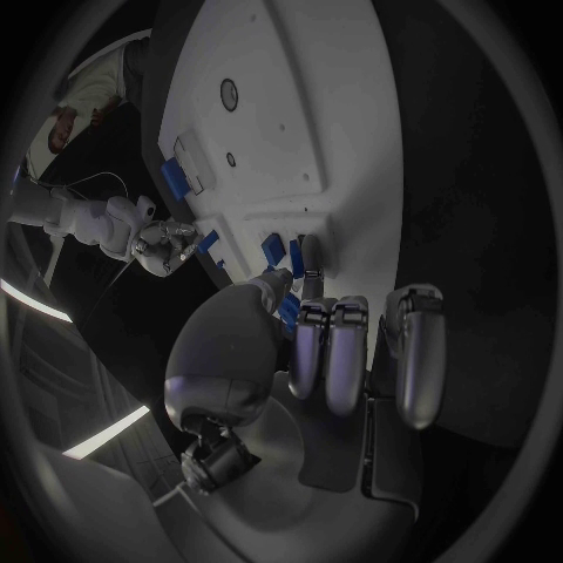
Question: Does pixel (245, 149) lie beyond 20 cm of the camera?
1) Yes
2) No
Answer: 2

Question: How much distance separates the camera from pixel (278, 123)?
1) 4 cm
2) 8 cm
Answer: 2

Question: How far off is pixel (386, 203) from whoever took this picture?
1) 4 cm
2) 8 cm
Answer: 2

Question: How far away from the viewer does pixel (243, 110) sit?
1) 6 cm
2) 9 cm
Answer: 2

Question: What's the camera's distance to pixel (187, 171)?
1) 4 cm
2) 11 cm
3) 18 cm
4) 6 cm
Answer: 3

